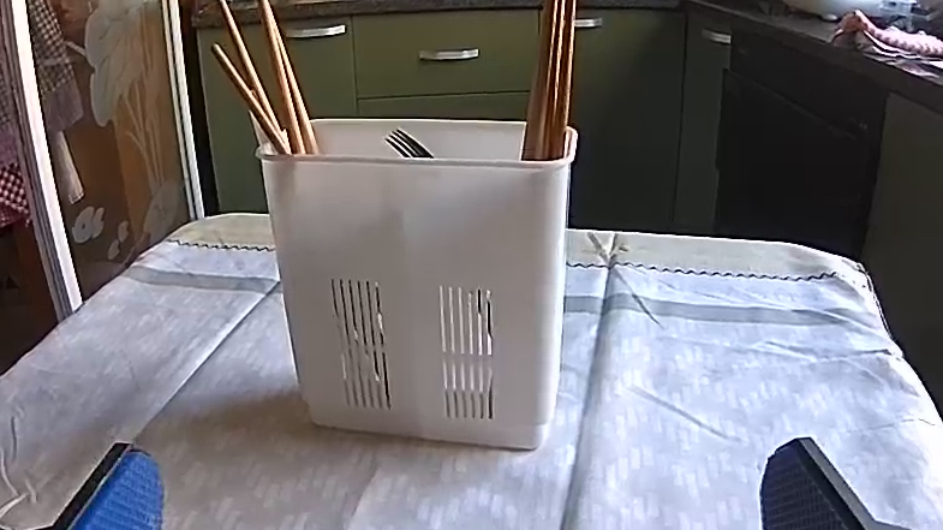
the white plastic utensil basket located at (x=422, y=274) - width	14 centimeters
